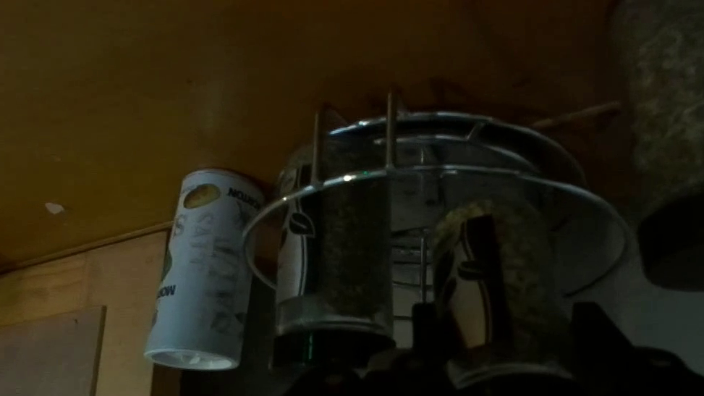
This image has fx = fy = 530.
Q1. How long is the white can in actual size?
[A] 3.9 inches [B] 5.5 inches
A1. [A]

